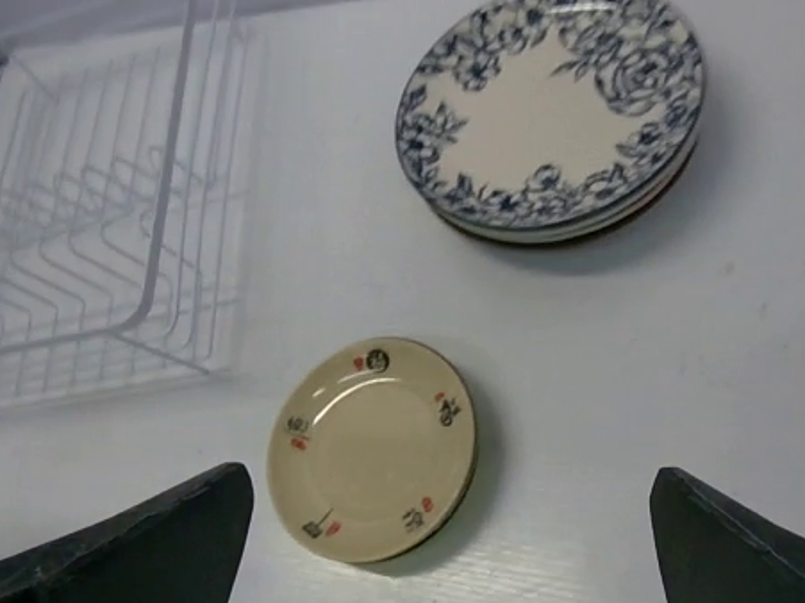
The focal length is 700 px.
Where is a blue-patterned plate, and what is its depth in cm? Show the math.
Location: (556, 102)
Endpoints: (411, 180), (690, 27)
Span in the image = √((690 - 411)² + (180 - 27)²) = 318 px
Real span ≈ 21.7 cm
Depth = focal length · real span / span in the image = 700 · 21.7 / 318 = 47.8 cm
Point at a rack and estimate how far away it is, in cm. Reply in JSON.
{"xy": [68, 272], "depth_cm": 63.5}
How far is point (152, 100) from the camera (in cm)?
70.5
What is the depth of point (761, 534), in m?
0.102
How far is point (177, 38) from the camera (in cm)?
72.9
